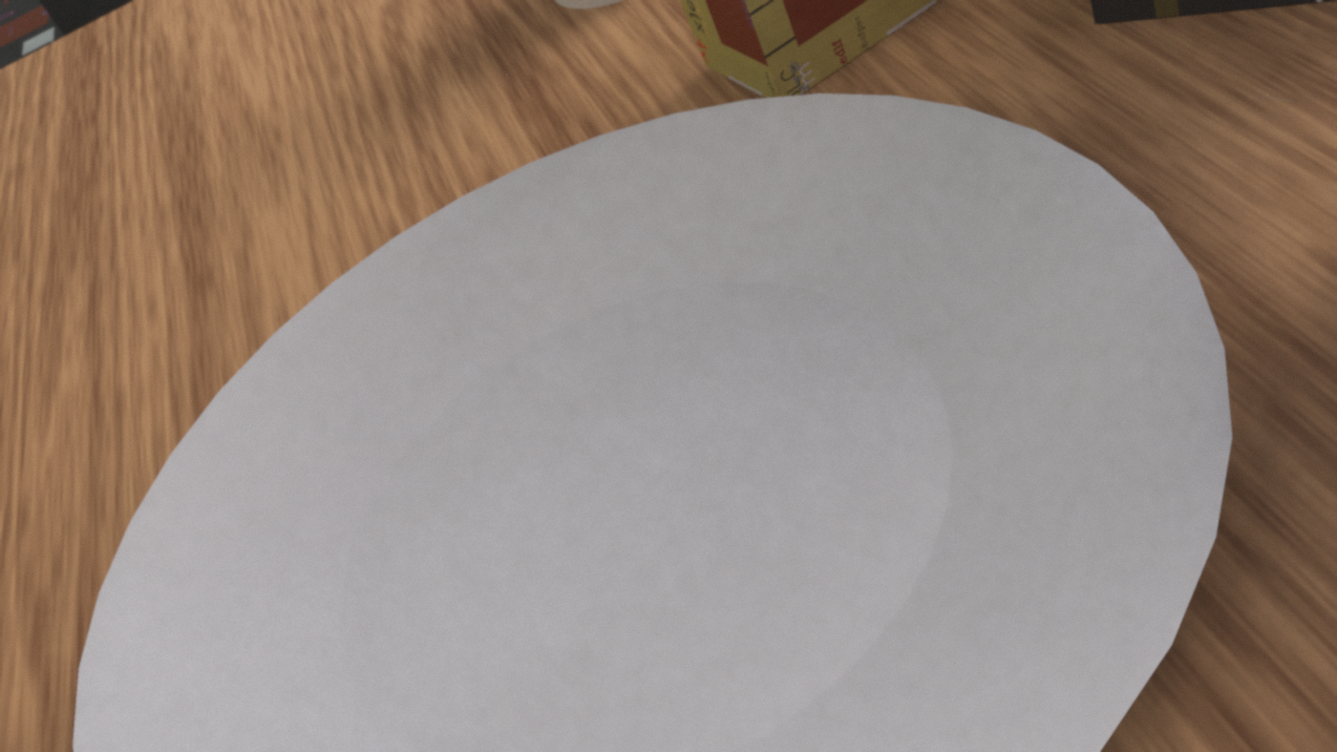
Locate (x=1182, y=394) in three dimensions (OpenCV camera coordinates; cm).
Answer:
(7.8, 0.3, 20.8)

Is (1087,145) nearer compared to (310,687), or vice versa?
(310,687)

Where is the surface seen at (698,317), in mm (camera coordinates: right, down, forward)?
(6, -12, 286)

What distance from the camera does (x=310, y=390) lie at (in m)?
0.300

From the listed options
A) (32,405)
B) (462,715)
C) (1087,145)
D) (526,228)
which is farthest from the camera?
(32,405)

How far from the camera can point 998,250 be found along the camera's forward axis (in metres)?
0.255

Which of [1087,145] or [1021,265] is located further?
[1087,145]

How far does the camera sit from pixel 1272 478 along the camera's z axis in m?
0.213

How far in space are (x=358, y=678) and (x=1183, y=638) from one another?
140 mm

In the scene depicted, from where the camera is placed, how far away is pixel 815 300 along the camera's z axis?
0.908 ft

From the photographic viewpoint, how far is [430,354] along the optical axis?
0.303 metres

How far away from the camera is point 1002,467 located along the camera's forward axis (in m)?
0.224

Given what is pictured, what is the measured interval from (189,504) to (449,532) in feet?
0.190

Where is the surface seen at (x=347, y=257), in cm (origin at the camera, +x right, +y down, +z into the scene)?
(-8.5, -3.2, 36.4)

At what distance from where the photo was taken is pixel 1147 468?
0.203 m

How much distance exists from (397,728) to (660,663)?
0.158ft

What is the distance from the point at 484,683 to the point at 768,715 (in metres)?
0.053

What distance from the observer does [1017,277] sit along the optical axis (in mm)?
248

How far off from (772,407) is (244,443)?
0.115 meters

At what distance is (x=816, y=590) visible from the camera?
0.224 m

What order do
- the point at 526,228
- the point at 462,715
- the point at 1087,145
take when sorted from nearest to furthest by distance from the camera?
the point at 462,715 → the point at 1087,145 → the point at 526,228

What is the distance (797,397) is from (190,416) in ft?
0.530

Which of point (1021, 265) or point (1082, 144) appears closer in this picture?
point (1021, 265)
